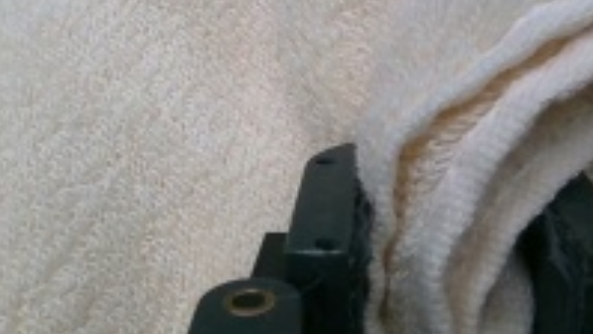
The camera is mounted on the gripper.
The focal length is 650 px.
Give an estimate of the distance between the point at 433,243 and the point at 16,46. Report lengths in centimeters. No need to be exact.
about 9 centimetres
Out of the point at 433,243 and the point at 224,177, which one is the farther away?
the point at 224,177
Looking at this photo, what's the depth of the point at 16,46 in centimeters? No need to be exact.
about 12 centimetres
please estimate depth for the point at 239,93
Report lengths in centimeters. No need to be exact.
about 11 centimetres
